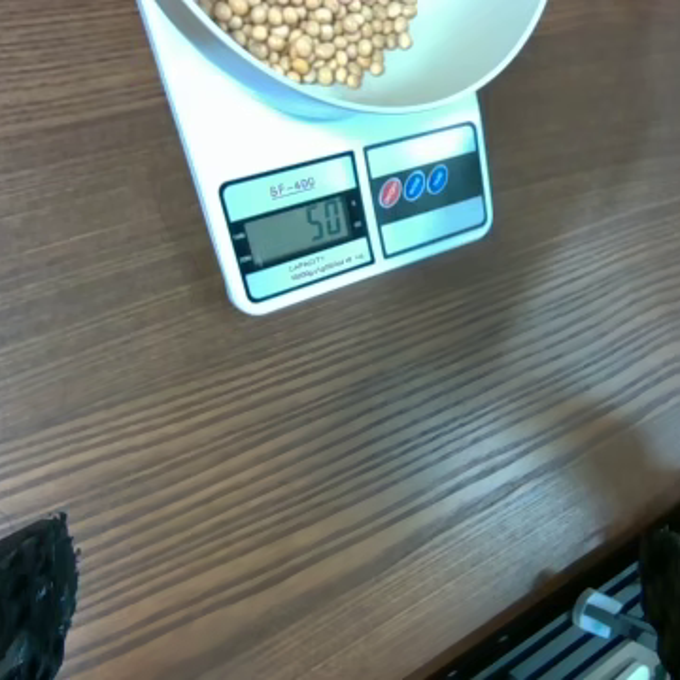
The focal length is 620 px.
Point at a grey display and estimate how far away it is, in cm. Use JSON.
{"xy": [299, 229], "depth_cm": 28.5}
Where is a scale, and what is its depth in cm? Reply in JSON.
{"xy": [344, 197], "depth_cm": 29.1}
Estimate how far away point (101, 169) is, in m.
0.260
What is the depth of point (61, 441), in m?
0.266
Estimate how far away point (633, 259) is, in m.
0.413
